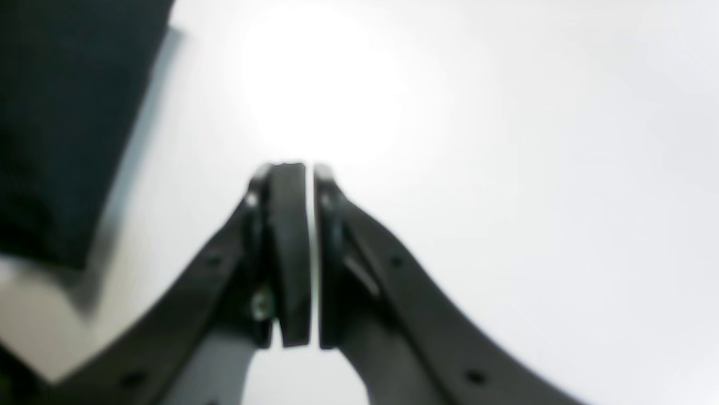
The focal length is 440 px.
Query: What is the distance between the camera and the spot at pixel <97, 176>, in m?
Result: 0.21 metres
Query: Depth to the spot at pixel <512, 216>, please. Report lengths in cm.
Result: 21 centimetres
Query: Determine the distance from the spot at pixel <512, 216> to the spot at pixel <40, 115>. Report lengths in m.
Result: 0.23 metres
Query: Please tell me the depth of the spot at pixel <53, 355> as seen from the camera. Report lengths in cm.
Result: 19 centimetres
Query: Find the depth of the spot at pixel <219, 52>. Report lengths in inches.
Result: 10 inches
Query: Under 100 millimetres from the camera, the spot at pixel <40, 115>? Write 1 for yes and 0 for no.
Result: 0
